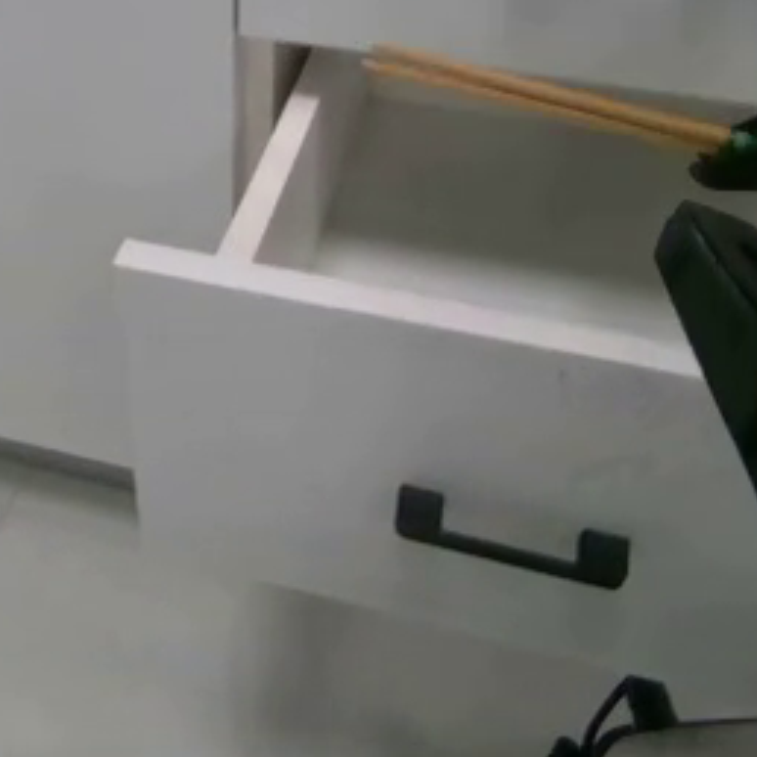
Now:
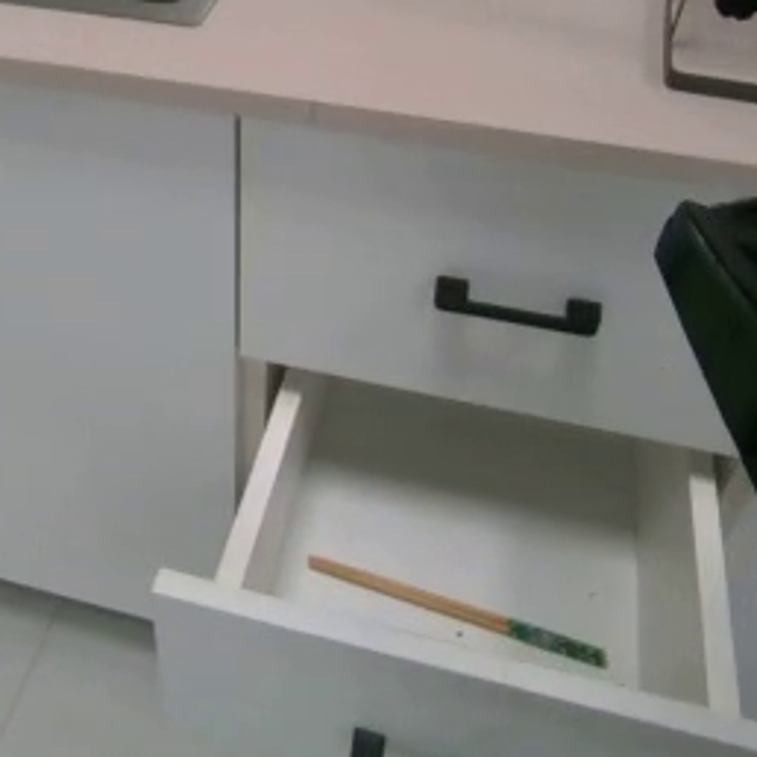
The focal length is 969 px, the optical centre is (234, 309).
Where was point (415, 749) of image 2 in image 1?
[486, 512]
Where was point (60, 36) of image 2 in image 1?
out of view
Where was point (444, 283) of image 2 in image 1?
out of view
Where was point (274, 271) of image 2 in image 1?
out of view
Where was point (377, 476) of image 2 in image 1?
[414, 251]
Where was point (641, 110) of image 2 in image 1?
out of view
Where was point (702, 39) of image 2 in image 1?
out of view
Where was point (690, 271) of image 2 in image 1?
on the gripper
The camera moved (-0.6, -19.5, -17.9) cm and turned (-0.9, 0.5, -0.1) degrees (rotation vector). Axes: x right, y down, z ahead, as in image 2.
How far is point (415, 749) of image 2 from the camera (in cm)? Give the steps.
Same point in image 1: (486, 512)
Lens distortion: small
With the camera's turn undone = (486, 512) rotated by (0.9, -0.5, 0.1) degrees = (476, 496)
Shift in y = 496 - 749 = -253 px
Pixels from centre = 496 - 309 = 187 px
Depth = (focal length × move down - pixels from centre × move ahead) / shift = (969 × (-19.5) - 187 × (-17.9)) / (-253) = (-18895.5 - (-3347.3)) / (-253) = -15548.2 / (-253) = 61.5 cm
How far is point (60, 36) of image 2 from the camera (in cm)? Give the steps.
Same point in image 1: out of view, so can't triangulate
Depth ≈ 59.7 cm
